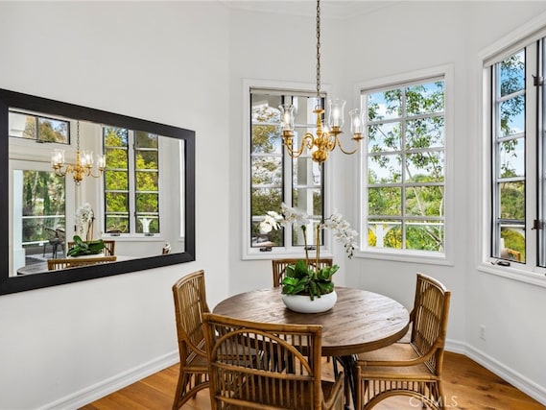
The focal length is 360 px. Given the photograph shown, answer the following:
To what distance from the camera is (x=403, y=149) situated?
3.53 m

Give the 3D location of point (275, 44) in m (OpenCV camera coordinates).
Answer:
(0.03, -1.60, 3.64)

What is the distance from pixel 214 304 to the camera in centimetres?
344

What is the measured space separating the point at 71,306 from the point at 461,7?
12.6ft

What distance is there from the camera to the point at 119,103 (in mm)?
2686

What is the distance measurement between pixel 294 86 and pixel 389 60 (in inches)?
37.5

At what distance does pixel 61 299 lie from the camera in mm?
2328

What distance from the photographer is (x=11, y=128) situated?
2091mm

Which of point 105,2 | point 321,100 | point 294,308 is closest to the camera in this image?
point 294,308

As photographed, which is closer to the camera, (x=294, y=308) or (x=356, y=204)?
(x=294, y=308)

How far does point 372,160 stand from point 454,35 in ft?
4.32

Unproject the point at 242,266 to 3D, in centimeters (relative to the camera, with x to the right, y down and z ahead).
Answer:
(-30, 60, 360)

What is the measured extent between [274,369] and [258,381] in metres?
0.08

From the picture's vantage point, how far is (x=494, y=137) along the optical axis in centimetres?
296

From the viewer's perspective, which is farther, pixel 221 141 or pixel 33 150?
pixel 221 141

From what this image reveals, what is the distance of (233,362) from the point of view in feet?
4.87

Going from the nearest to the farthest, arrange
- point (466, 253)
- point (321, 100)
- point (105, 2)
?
point (105, 2), point (466, 253), point (321, 100)

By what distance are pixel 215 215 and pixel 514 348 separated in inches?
104

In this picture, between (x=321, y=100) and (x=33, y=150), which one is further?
(x=321, y=100)

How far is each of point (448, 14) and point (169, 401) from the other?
3844 mm

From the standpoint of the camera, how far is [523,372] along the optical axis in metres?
2.52

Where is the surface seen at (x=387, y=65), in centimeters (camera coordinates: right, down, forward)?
(111, -136, 352)

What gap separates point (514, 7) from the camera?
2604 mm
